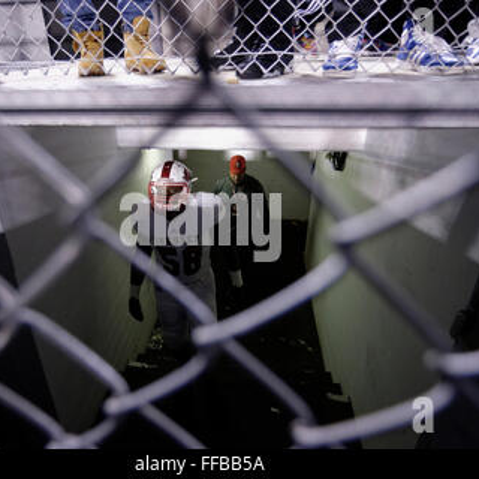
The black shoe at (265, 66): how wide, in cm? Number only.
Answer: 8.9
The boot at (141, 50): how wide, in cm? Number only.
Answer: 11.4
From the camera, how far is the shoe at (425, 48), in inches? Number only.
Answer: 58.3
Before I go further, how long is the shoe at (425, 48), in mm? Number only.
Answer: 262
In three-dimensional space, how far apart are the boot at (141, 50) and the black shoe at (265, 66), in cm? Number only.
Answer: 55.7
